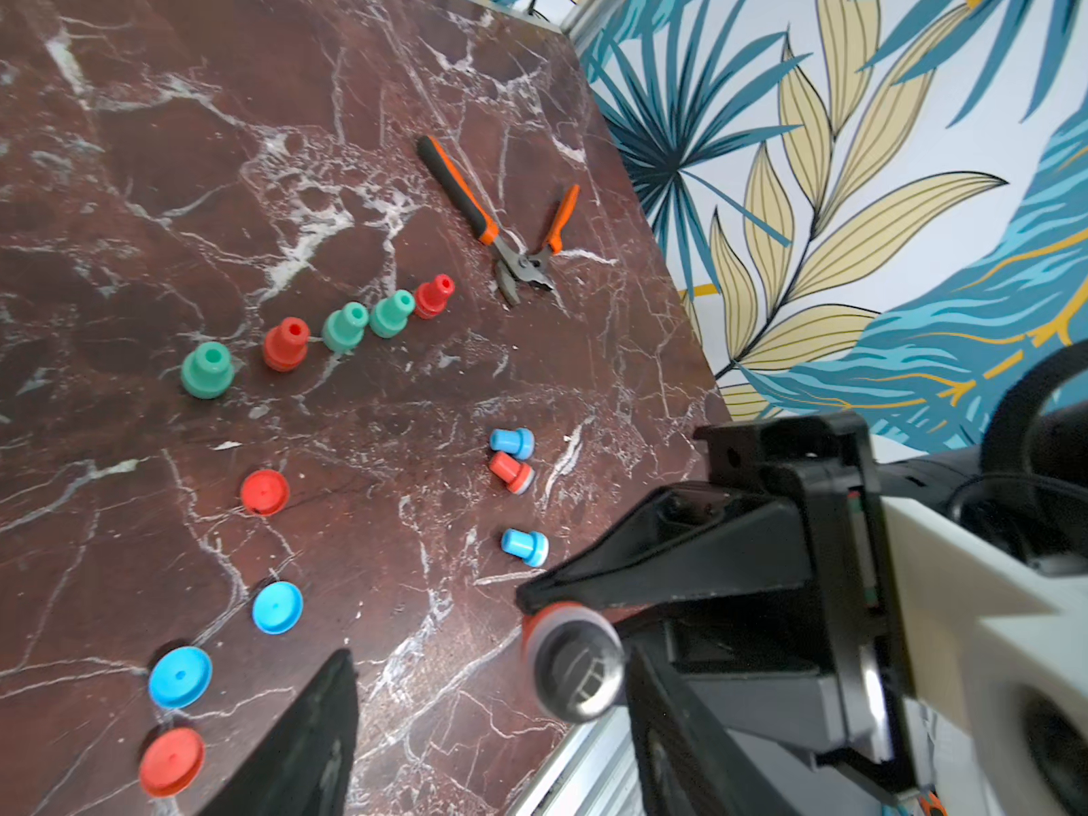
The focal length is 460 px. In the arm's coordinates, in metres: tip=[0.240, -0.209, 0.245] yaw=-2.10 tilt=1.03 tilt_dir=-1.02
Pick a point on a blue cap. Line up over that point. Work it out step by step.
Blue cap: pixel (183, 672)
Where the gripper would land: (250, 629)
Error right in the picture ~ -0.030 m
Error up in the picture ~ -0.019 m
Picture right, in the arm's axes = (cos(yaw), sin(yaw)) = (cos(-2.10), sin(-2.10)) = (-0.505, -0.863)
Picture up, in the arm's axes = (-sin(yaw), cos(yaw)) = (0.863, -0.505)
Move = error right * picture right + error up * picture up = -0.030 * (-0.505, -0.863) + (-0.019) * (0.863, -0.505) = (-0.001, 0.035) m
Goal = tip + move = (0.240, -0.209) + (-0.001, 0.035) = (0.239, -0.174) m
Distance to move = sqrt((-0.001)**2 + 0.035**2) = 0.035 m
Lined up already (within 0.02 m)? 0.035 >= 0.02, so no
